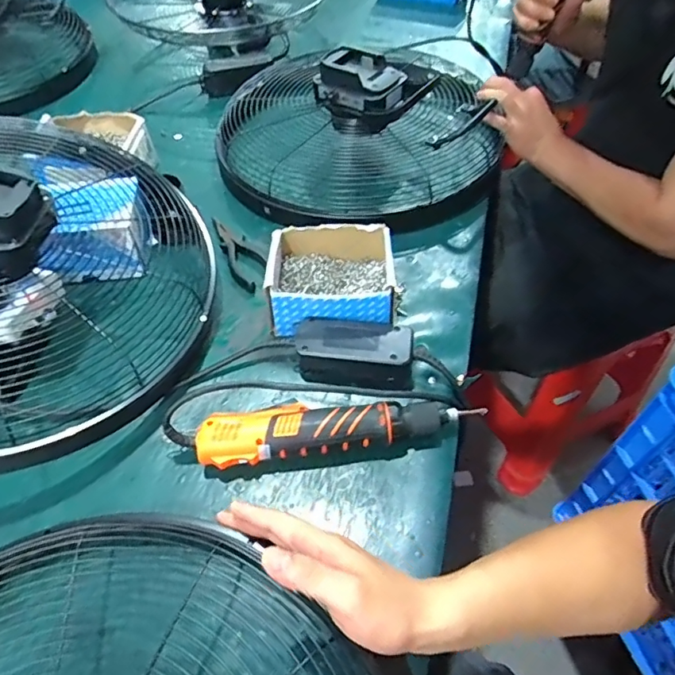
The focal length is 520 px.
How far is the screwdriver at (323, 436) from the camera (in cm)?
49.6
